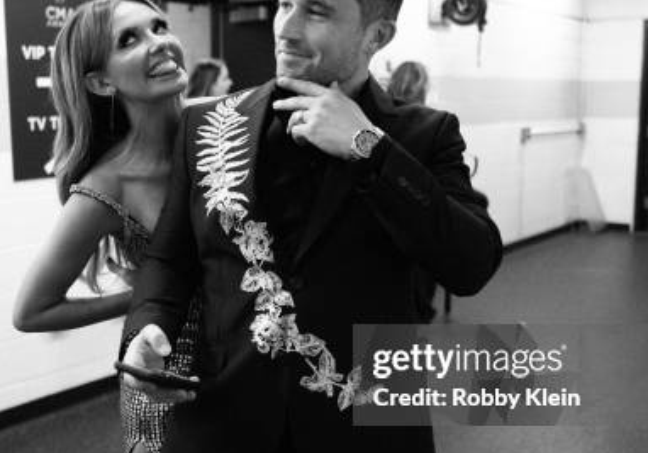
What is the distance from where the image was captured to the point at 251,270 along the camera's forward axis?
1246mm

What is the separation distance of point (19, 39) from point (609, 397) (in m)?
3.24

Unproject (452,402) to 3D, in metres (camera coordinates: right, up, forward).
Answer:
(0.63, -0.87, 4.15)

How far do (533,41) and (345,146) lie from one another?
8.00 m

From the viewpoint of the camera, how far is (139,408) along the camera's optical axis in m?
1.70

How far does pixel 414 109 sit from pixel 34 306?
2.85 ft

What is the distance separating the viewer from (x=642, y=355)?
15.9ft

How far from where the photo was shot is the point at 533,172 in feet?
28.6

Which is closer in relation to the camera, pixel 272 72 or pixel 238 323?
pixel 238 323

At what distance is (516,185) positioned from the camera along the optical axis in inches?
327

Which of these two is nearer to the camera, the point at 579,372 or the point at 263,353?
the point at 263,353

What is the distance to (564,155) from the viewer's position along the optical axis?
9.53 metres

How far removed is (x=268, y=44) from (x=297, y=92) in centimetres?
538

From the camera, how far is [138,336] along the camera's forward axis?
1.26 metres

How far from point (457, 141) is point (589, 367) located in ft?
12.1

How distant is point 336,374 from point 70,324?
0.71 metres

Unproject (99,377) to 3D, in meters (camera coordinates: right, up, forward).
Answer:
(-1.13, -0.76, 4.10)

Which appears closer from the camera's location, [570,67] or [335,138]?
[335,138]

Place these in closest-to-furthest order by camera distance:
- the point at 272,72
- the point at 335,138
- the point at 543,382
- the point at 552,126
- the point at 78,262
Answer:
the point at 335,138
the point at 78,262
the point at 543,382
the point at 272,72
the point at 552,126

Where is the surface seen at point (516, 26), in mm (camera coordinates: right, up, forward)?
(1837, 1918, 8267)

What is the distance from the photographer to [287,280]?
1.24m

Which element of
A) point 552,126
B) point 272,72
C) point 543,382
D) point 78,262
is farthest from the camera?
point 552,126

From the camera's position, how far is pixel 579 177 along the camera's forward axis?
387 inches
